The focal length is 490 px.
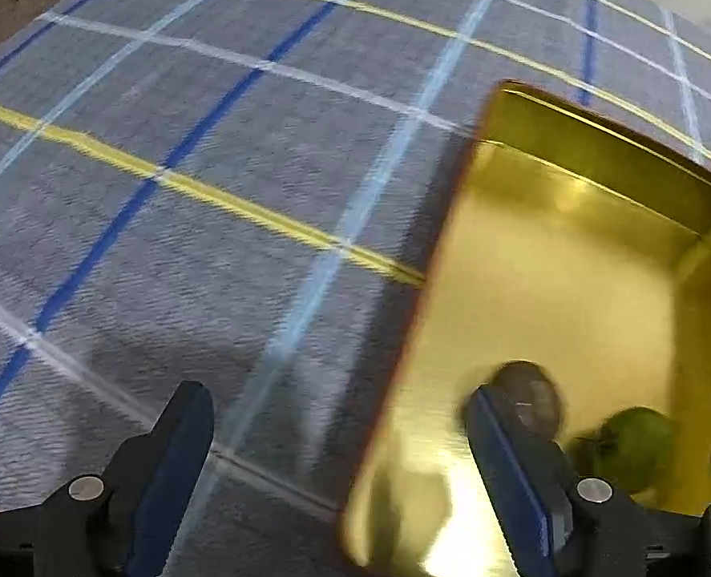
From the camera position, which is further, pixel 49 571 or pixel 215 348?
pixel 215 348

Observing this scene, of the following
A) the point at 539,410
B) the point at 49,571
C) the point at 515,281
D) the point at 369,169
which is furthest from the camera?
the point at 369,169

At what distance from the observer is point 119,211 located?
0.742 feet

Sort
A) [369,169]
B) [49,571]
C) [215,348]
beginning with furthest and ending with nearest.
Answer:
1. [369,169]
2. [215,348]
3. [49,571]

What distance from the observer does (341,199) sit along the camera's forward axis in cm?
24.3

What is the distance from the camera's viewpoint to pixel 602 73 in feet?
1.116

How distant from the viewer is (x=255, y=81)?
0.284 meters

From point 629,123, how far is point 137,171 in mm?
334

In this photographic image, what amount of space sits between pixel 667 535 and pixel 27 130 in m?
0.349

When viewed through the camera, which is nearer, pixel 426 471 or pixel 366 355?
pixel 426 471

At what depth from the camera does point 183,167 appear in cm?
24.4

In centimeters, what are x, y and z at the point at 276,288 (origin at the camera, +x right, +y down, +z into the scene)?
(-3.5, 0.0, 21.5)

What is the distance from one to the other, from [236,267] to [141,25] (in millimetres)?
237

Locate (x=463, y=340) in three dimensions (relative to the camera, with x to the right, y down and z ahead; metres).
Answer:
(0.047, 0.023, 0.211)

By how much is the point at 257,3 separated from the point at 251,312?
26.7cm

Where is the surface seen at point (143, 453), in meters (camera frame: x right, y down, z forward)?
(-0.039, 0.031, 0.082)

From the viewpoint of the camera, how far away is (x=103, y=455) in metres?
0.169

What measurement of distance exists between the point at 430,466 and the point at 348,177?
0.148 metres

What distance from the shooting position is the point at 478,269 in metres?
0.230

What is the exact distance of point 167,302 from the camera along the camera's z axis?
0.206 meters

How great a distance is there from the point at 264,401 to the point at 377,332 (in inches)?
2.21

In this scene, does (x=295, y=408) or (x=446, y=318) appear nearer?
(x=295, y=408)

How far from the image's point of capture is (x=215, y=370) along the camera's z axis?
7.62 inches
